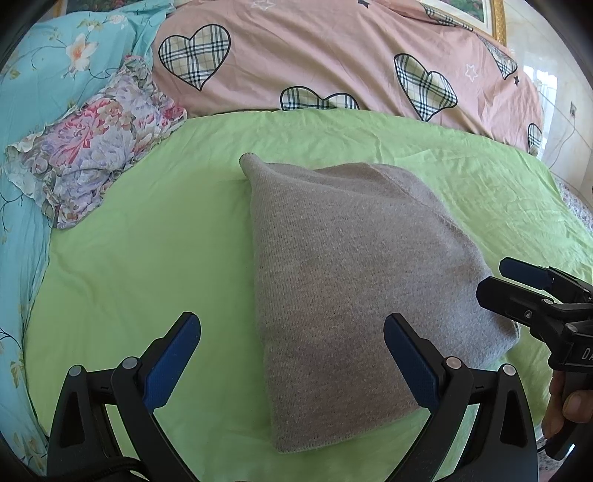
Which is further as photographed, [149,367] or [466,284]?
[466,284]

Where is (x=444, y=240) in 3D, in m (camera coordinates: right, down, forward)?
(0.143, -0.009, 0.181)

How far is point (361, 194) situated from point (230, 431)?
238mm

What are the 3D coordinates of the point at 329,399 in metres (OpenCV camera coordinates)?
(0.022, 0.089, 0.114)

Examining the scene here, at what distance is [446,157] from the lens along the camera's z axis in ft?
1.319

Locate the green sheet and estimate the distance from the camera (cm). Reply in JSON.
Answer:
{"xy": [148, 252], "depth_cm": 23.4}

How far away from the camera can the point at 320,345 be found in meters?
0.129

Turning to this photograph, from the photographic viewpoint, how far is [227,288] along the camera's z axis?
0.204 meters

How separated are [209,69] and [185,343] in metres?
0.601

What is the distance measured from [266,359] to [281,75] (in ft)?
1.856

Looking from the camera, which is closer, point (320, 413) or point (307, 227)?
point (320, 413)

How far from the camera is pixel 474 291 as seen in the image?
6.22 inches

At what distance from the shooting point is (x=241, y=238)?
0.819 feet

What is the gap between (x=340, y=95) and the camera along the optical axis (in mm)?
464

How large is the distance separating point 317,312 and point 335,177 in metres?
0.192

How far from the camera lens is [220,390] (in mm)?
140

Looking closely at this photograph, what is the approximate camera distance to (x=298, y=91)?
0.462 meters

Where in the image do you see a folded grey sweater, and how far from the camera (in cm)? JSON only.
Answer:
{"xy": [356, 282], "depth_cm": 15.2}

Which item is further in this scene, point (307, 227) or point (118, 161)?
point (118, 161)
